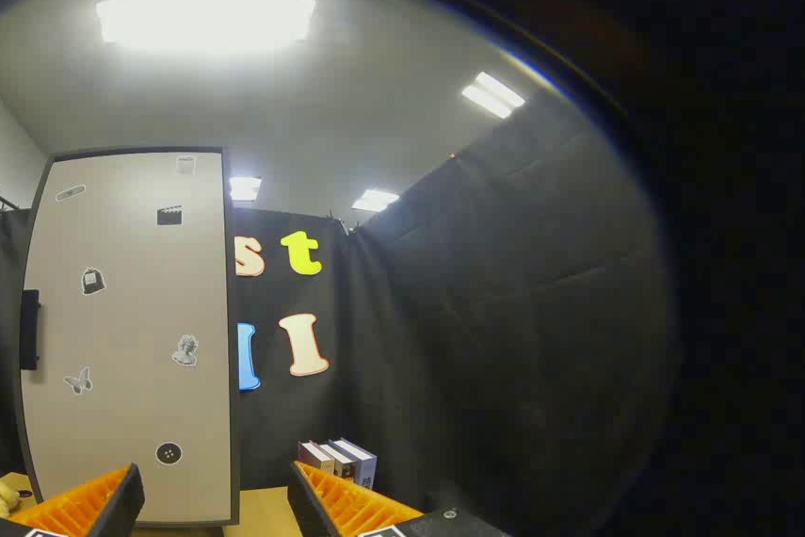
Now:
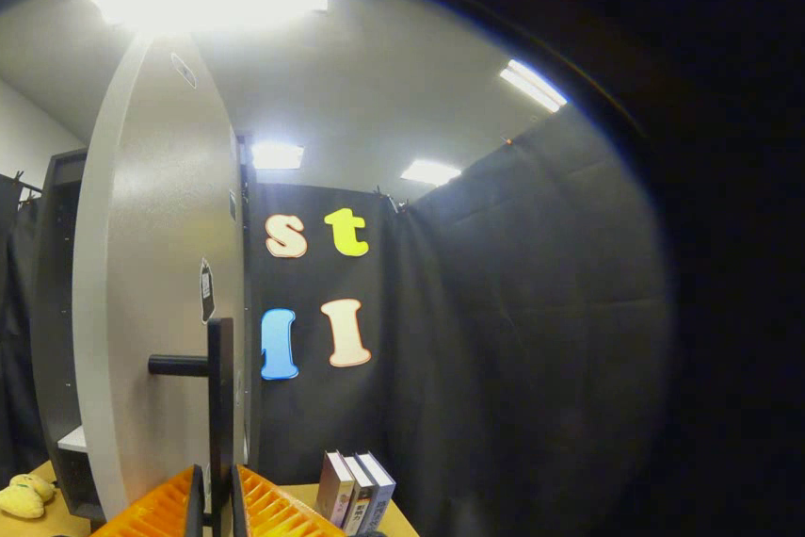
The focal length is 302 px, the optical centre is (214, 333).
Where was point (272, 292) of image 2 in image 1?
hidden
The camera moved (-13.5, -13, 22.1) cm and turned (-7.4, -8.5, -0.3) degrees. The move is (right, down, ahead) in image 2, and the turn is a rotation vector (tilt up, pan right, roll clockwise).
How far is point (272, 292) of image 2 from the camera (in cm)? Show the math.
In image 1: hidden, so can't triangulate
Depth ~ 40.0 cm
